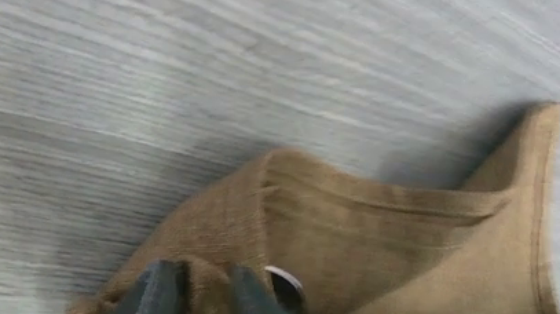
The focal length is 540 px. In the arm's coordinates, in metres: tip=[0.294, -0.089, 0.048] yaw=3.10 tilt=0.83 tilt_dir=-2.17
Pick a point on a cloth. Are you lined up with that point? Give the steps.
Cloth: pixel (399, 267)
Where the gripper would land, going straight down: (185, 267)
Offset right in the image ≈ 0.116 m
Offset up in the image ≈ -0.023 m
Image right, in the arm's axes = (cos(yaw), sin(yaw)) = (cos(3.10), sin(3.10)) = (-0.999, 0.042)
Image up, in the arm's axes = (-sin(yaw), cos(yaw)) = (-0.042, -0.999)
Move = offset right * image right + offset up * image up = 0.116 * (-0.999, 0.042) + (-0.023) * (-0.042, -0.999) = (-0.115, 0.028) m
Goal = tip + move = (0.294, -0.089) + (-0.115, 0.028) = (0.179, -0.061) m
Distance to move = sqrt((-0.115)^2 + 0.028^2) = 0.118 m
Lined up (within 0.02 m)? 0.118 >= 0.02, so no
